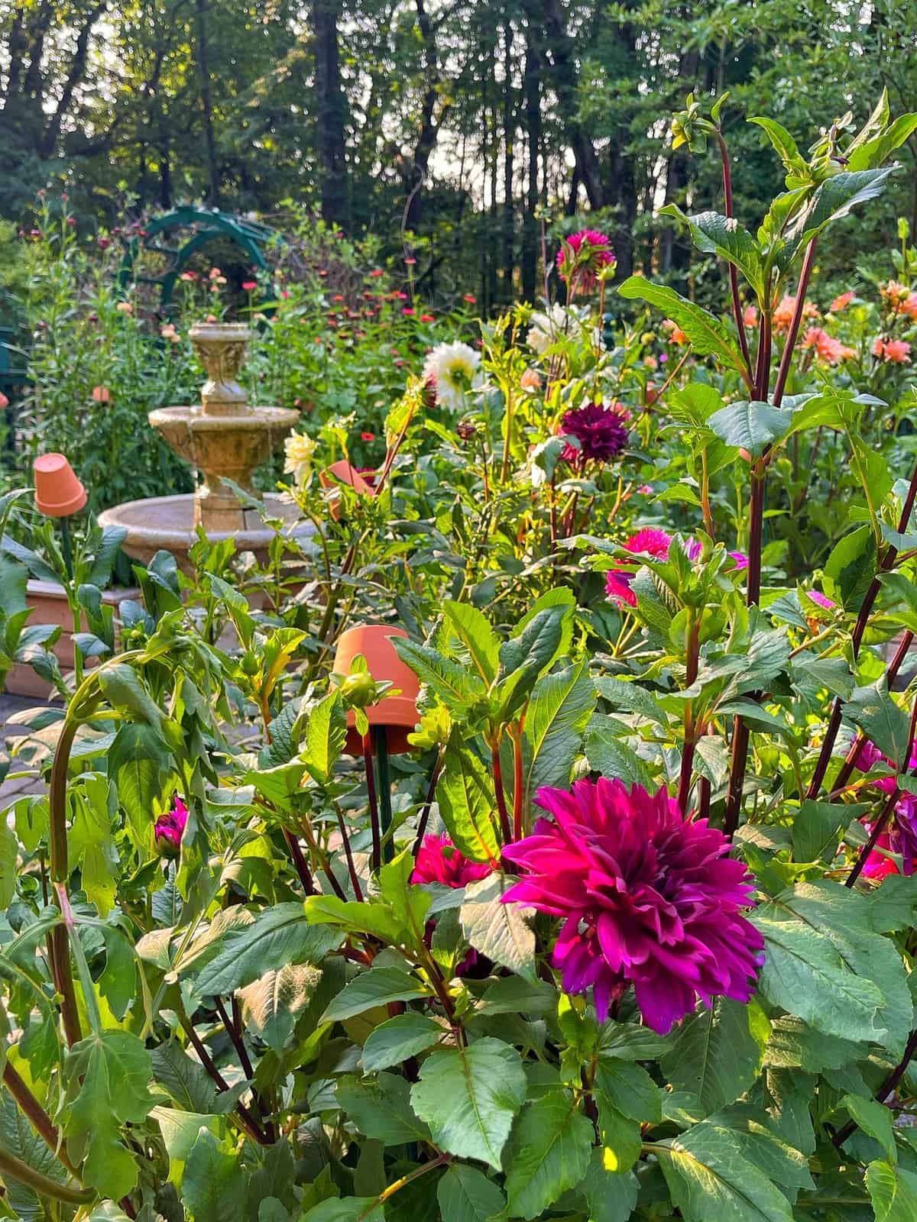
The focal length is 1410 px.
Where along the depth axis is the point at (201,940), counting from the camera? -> 1.61 m
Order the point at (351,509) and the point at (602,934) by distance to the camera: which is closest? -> the point at (602,934)
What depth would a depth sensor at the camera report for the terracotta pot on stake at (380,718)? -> 1.60 m
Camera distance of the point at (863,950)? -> 1.51 m
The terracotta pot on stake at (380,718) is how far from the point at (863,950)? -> 0.58 m
